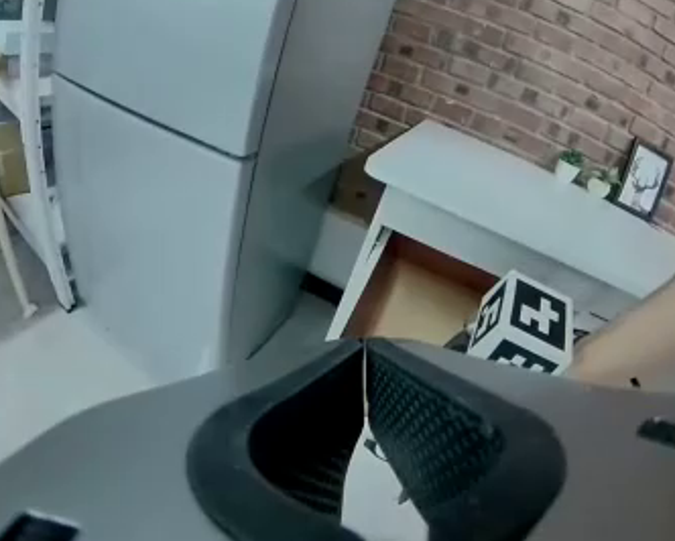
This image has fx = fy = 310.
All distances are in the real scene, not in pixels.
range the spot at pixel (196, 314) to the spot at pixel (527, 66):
0.976 meters
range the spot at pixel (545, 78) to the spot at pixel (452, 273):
0.611 meters
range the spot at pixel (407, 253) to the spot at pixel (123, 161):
0.505 meters
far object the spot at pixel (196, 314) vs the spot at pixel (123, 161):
the spot at pixel (196, 314)
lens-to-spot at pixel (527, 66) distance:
0.598 meters
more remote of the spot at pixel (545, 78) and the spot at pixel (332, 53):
the spot at pixel (545, 78)
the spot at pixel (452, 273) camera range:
0.525 meters
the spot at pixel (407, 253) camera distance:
0.537 meters
